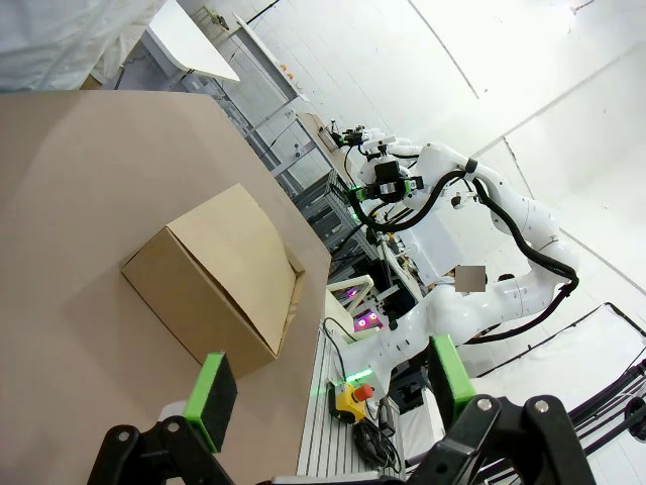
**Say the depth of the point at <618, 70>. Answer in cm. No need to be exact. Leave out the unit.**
308

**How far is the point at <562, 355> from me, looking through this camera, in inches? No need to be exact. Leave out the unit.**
89

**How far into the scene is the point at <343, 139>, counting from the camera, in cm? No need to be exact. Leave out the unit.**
255

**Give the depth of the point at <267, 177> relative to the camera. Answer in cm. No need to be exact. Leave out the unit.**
99

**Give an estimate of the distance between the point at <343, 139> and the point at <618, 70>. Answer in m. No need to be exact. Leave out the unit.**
3.82

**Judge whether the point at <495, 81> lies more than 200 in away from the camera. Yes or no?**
no

